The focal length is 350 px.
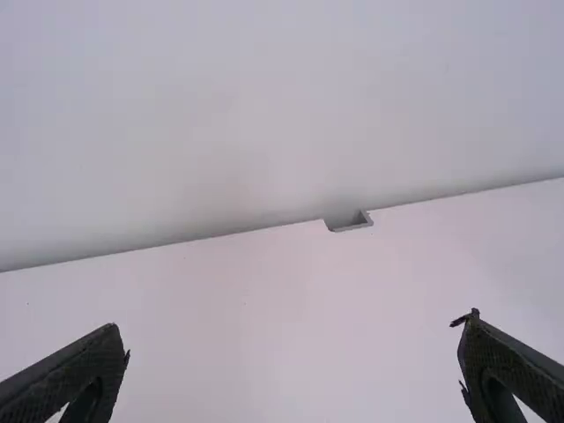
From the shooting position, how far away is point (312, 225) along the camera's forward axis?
1.597 ft

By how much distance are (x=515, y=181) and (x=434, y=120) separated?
0.245 metres

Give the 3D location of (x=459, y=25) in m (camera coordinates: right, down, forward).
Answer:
(0.195, -0.217, 0.392)

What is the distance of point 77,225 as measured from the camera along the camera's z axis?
425 millimetres

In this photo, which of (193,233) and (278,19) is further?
(193,233)

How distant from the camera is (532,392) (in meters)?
0.067

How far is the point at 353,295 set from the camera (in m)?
0.394

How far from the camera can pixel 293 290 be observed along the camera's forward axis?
0.398 metres

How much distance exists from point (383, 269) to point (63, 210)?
15.49 inches

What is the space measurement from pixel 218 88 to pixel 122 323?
26.9 centimetres

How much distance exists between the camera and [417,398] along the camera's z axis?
308 mm

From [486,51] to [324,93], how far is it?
212 millimetres

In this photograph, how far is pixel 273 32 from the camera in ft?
1.136

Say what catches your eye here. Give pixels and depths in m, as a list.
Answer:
- wall (264, 115): 0.401 m
- small grey bracket (352, 225): 0.524 m

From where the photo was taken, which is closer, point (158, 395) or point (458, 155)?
point (158, 395)

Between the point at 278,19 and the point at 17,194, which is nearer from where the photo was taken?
the point at 278,19

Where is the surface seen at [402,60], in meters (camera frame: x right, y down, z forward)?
(0.132, -0.181, 0.401)

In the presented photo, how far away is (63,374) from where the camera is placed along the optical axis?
0.229 feet
